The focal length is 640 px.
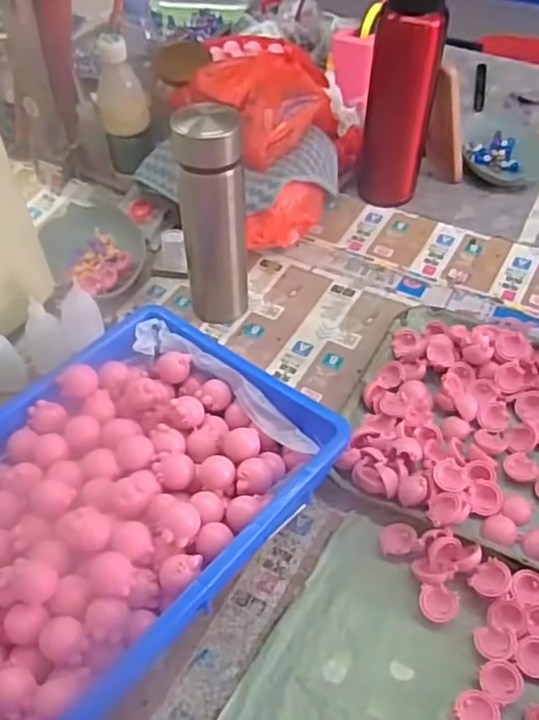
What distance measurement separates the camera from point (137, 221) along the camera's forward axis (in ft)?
2.656

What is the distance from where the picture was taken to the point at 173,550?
452mm

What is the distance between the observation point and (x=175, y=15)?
1.225 meters

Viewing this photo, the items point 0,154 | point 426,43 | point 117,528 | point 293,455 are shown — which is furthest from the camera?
point 426,43

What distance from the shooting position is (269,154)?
0.754 m

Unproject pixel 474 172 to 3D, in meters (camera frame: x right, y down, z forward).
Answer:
(0.278, -0.247, 0.911)

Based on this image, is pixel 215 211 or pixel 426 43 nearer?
pixel 215 211

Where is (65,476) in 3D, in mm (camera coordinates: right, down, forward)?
(-164, 95, 503)

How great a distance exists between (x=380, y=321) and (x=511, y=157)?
353 millimetres

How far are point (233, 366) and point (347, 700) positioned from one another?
0.291 meters

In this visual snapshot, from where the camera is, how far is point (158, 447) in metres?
0.520

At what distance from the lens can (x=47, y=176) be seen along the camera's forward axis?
87.7cm

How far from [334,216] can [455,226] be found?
15.3 centimetres

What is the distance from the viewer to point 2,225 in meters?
0.638

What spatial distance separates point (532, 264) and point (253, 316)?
34.1cm

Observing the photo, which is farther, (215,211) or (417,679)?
(215,211)

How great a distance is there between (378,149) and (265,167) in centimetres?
16.9

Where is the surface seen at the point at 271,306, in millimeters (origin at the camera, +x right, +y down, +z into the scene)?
(2, -58, 748)

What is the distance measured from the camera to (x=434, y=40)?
0.736 m

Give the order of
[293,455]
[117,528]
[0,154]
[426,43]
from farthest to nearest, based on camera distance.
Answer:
[426,43]
[0,154]
[293,455]
[117,528]

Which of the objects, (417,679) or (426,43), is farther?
(426,43)

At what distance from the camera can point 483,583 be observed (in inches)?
19.14

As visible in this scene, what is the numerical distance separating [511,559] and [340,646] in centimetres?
15.7
